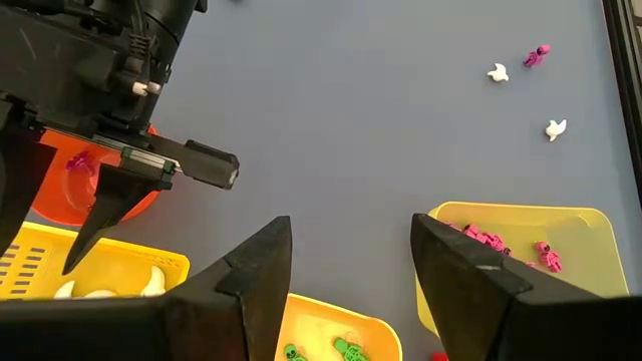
Prompt: What's the spacing between the jaw tips and the yellow tray near (574, 229)?
Response: Roughly 13.9 inches

Prompt: What's the spacing between the jaw tips and the orange bowl near (54, 207)?
Response: Roughly 12.2 inches

